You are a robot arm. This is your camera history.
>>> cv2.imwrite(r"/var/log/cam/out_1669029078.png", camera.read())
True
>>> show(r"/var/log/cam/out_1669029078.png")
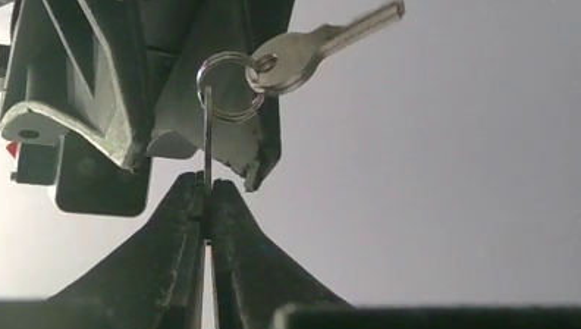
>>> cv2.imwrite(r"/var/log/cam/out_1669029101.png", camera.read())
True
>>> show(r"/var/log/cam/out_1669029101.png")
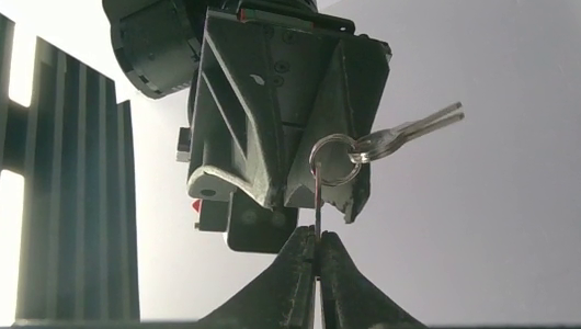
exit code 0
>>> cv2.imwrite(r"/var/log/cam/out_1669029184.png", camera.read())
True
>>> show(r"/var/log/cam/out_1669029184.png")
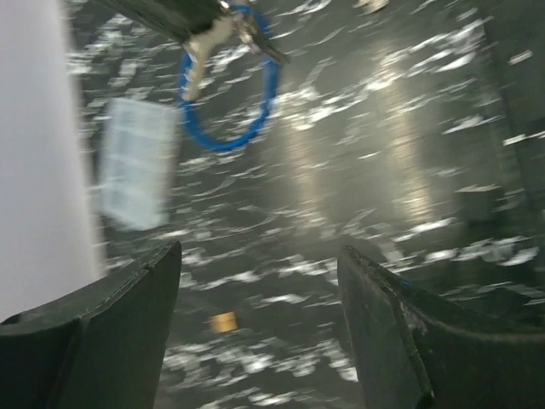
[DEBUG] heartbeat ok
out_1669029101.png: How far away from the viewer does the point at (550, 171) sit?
It's 705 millimetres away.
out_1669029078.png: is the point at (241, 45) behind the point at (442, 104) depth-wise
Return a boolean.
false
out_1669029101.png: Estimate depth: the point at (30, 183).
It's 2183 millimetres away.
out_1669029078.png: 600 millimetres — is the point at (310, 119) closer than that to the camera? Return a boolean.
false
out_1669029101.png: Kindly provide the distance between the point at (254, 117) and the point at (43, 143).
Around 2453 millimetres, point to point.
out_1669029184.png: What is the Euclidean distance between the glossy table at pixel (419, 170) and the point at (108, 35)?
Close to 622 millimetres.
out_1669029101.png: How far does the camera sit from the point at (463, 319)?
Its depth is about 679 millimetres.
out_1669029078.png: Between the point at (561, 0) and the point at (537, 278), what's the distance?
I get 344 millimetres.
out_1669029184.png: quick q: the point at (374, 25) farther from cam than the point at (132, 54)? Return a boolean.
false
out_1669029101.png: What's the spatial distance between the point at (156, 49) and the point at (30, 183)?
Around 2192 millimetres, point to point.
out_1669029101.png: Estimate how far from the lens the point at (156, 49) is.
279 millimetres.
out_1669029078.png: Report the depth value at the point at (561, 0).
I'd say 814 millimetres.
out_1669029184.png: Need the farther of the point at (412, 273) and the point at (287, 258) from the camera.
The point at (287, 258) sits farther back.
